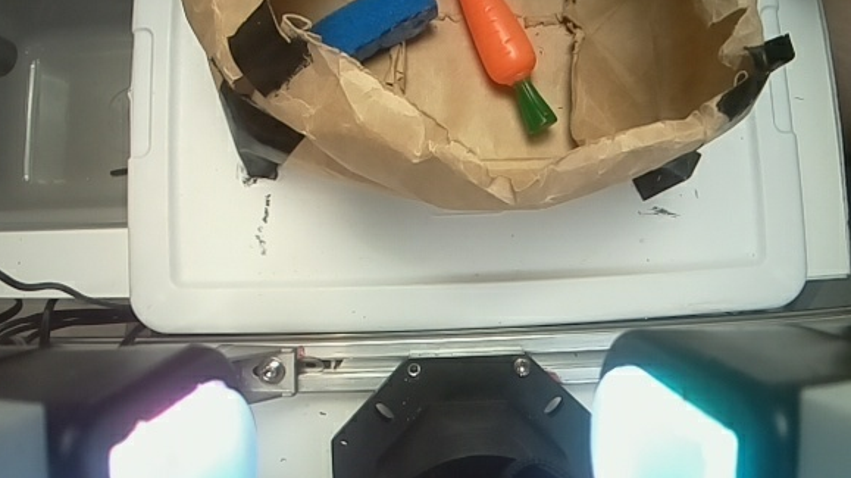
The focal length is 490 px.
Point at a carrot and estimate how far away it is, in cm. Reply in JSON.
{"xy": [491, 27], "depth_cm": 27.7}
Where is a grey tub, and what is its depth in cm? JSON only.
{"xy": [31, 111], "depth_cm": 35.3}
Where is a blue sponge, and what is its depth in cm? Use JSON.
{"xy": [376, 16], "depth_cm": 27.2}
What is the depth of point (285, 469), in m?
0.283
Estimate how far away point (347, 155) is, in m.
0.195
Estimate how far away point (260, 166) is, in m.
0.285
